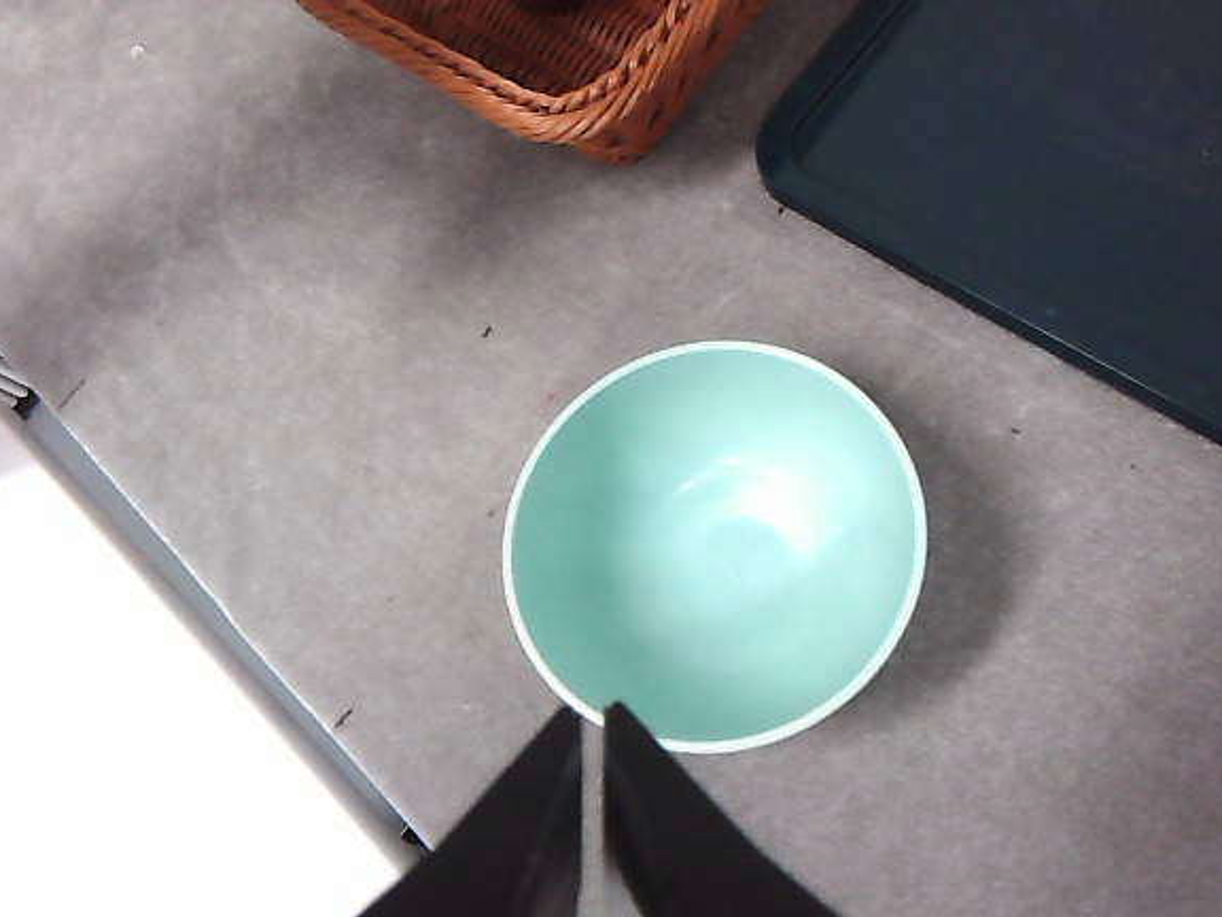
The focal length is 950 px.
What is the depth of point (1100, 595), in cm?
28.0
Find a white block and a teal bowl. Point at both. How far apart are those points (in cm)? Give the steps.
White block: at (85, 720), depth ~ 38.2 cm
Teal bowl: at (716, 542), depth ~ 32.4 cm
Gap across the image ~ 25.3 cm
Depth gap = 38.2 - 32.4 = 5.8 cm
Distance = sqrt(gap across the image**2 + depth gap**2) = sqrt(25.3**2 + 5.8**2) = 26.0 cm
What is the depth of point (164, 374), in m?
0.432
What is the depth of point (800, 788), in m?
0.292
